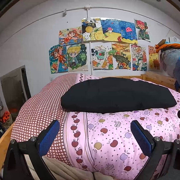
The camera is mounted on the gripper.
Would you say the black garment at (117, 94) is behind the spot at (112, 127), depth-wise, from the camera's view? Answer yes or no.
yes

How far is the spot at (77, 123) from me, looking through this camera in inches? Just the number.
10.0

Say the depth of the spot at (76, 118). I need it in inches. Just the number.
10.8

How far is the black garment at (117, 94) to the spot at (77, 123) in inches? Just the number.
6.8

How far into the scene is the spot at (160, 87), counting from the camera in inches? Just the number.
13.7

Is the camera more than 83 inches away from the spot at (47, 47)? Answer yes or no.
no

what depth is the spot at (81, 56) at
I need it in inches. Just the number.
38.9

